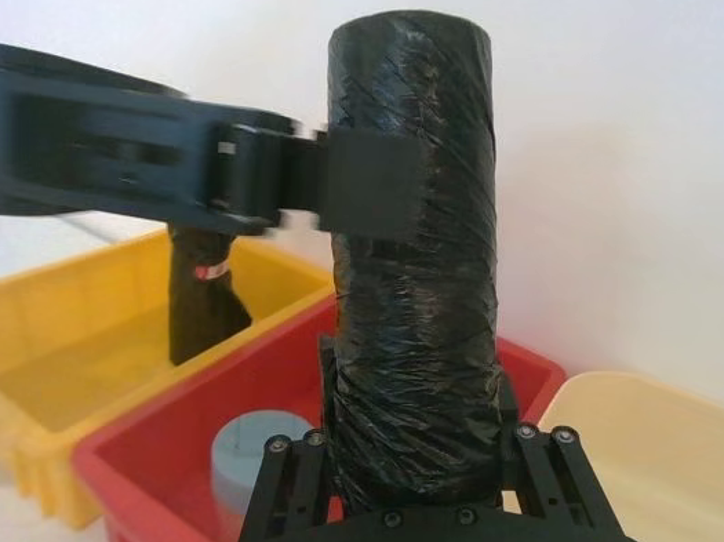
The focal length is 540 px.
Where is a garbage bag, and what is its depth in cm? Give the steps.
Pixel: (206, 312)
Endpoints: (168, 295), (235, 295)
Size in pixels = 235 - 168 = 67 px
Real size ≈ 4.6 cm
Distance = focal length * real size / size in pixels = 540 * 4.6 / 67 = 37.1 cm
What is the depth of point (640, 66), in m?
0.303
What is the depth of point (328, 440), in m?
0.146
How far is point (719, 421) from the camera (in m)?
0.339
